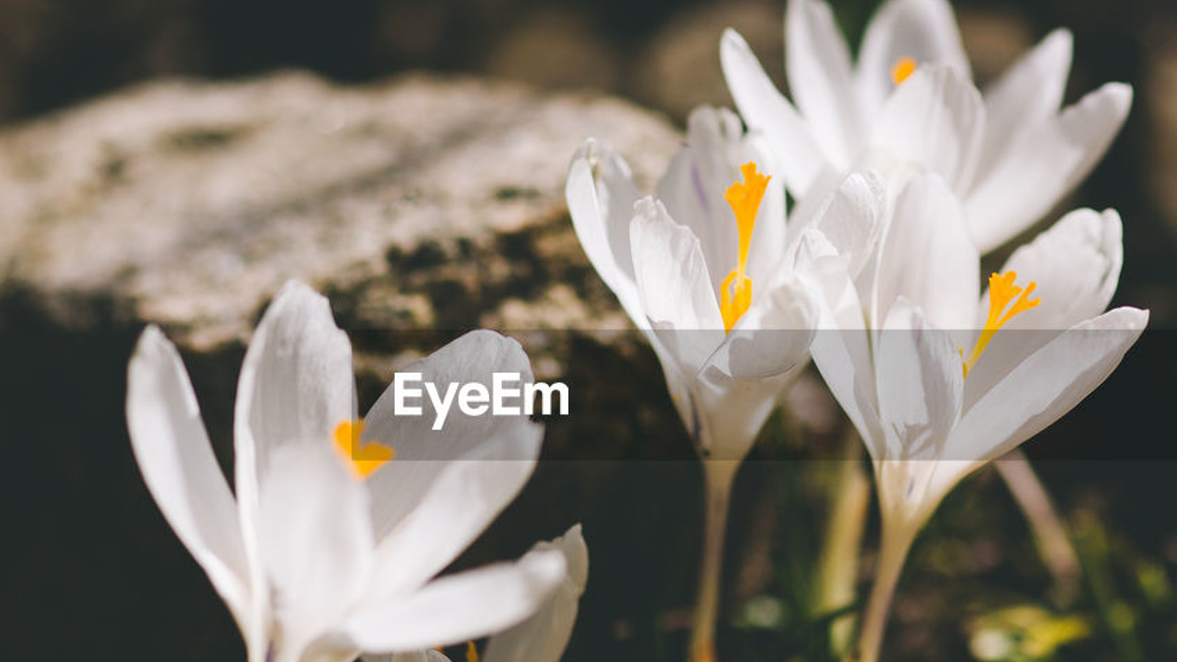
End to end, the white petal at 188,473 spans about 3.6 cm.
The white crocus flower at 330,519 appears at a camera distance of 13.8 cm.
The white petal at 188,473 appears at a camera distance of 14.8 cm.
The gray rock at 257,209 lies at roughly 24.2 cm from the camera.
